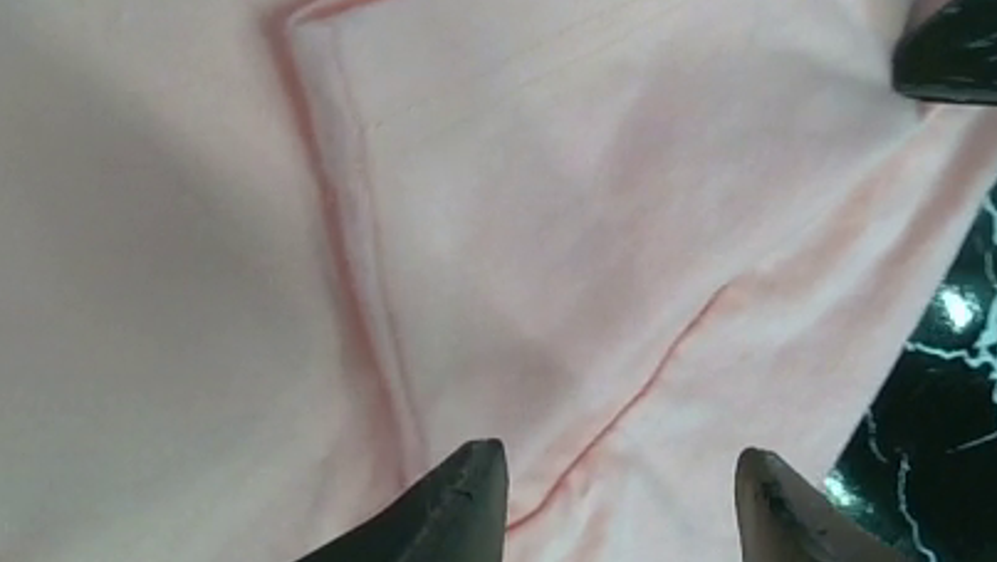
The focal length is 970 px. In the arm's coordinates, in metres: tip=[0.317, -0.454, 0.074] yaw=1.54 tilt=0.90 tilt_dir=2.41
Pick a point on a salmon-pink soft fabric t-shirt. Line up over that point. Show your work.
Salmon-pink soft fabric t-shirt: pixel (350, 110)
Where the gripper would land: (464, 400)
Offset right in the image ≈ -0.024 m
Offset up in the image ≈ 0.053 m
Image right, in the arm's axes = (cos(yaw), sin(yaw)) = (cos(1.54), sin(1.54)) = (0.031, 1.000)
Image up, in the arm's axes = (-sin(yaw), cos(yaw)) = (-1.000, 0.031)
Move = offset right × image right + offset up × image up = -0.024 × (0.031, 1.000) + 0.053 × (-1.000, 0.031) = (-0.054, -0.022) m
Goal = tip + move = (0.317, -0.454) + (-0.054, -0.022) = (0.263, -0.476) m
Distance to move = √((-0.054)² + (-0.022)²) = 0.058 m
Lined up before the move (within 0.02 m)? 0.058 ≥ 0.02, so no
